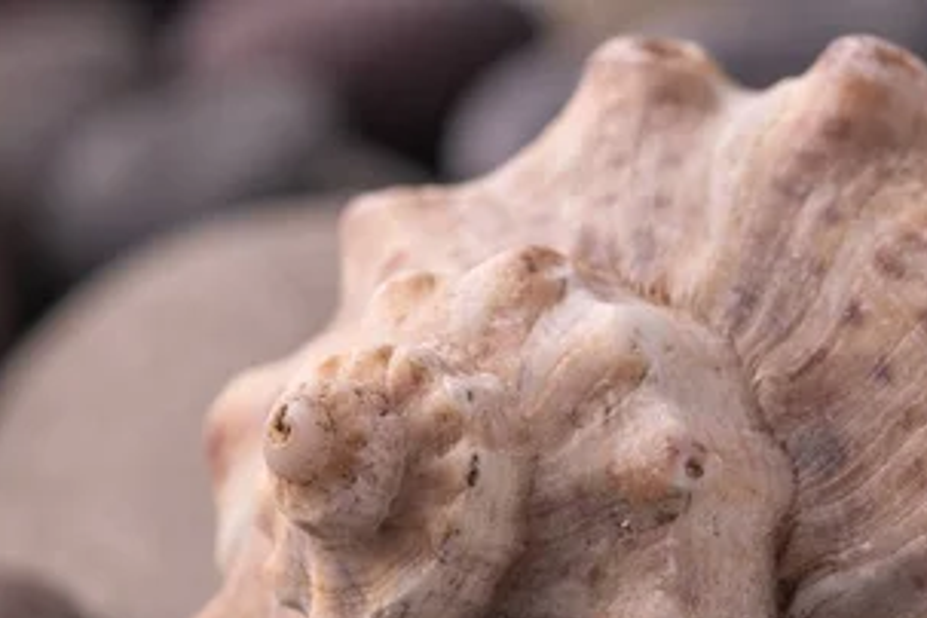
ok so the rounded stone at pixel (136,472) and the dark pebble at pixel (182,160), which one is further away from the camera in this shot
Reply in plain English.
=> Of the rounded stone at pixel (136,472) and the dark pebble at pixel (182,160), the one sitting further away is the dark pebble.
